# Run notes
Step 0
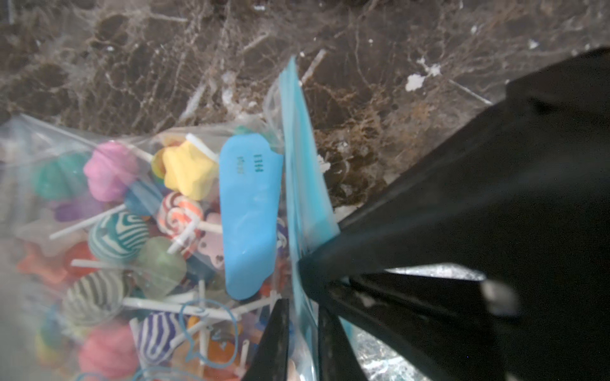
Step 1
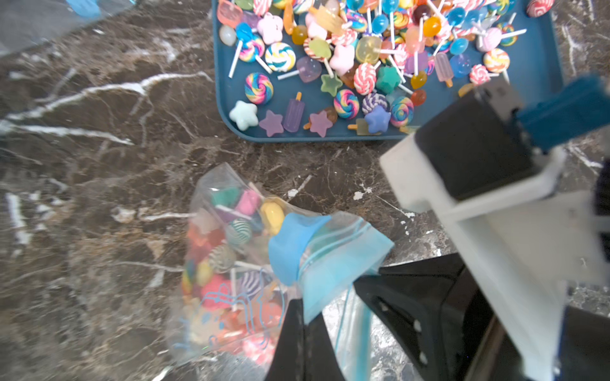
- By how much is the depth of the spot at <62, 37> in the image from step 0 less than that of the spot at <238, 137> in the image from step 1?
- 3.6 inches
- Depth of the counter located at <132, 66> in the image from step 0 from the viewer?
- About 4.0 inches
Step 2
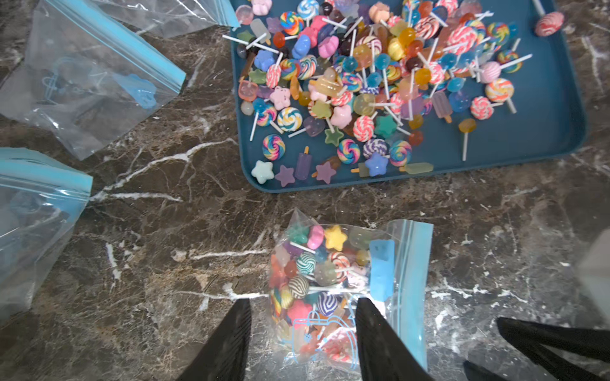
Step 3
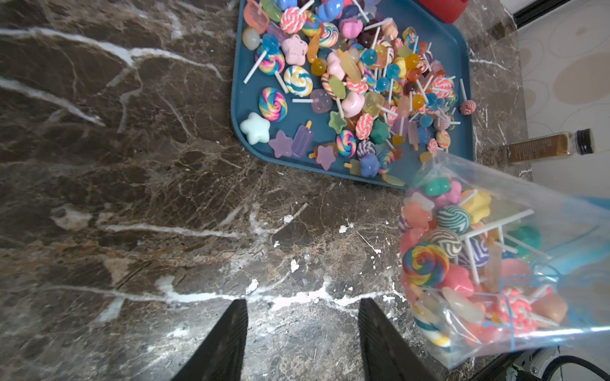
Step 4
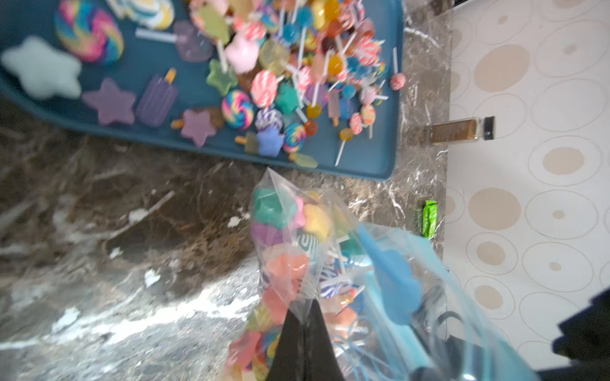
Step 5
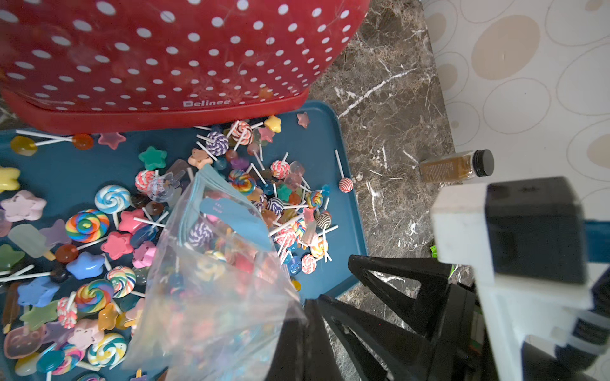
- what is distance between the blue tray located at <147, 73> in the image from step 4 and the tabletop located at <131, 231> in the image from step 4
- About 3.6 inches
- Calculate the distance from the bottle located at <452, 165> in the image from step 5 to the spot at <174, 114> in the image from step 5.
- About 16.8 inches
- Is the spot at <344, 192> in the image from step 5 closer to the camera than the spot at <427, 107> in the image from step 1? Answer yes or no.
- No
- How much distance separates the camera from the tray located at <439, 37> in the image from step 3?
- About 13.3 inches
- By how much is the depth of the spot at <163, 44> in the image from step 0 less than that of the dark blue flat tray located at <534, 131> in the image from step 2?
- 5.4 inches
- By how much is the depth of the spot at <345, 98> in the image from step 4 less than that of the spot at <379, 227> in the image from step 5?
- 5.4 inches
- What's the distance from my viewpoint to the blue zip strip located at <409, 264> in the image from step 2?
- About 7.0 inches
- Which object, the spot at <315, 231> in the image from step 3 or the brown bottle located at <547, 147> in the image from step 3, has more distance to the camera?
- The brown bottle located at <547, 147> in the image from step 3
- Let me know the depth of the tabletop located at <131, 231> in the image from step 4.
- About 5.1 inches
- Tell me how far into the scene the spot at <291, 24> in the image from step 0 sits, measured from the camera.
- About 4.1 inches
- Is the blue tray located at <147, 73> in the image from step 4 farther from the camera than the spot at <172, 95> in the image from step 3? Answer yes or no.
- No
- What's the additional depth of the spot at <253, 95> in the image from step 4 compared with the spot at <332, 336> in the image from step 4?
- About 2.7 inches
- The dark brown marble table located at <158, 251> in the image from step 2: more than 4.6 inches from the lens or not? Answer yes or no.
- Yes
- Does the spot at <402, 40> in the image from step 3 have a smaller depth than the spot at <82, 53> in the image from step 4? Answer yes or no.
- No
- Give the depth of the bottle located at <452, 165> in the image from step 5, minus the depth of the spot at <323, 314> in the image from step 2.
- 7.2 inches
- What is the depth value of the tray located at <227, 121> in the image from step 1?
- About 7.0 inches
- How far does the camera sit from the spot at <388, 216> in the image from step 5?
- About 15.3 inches
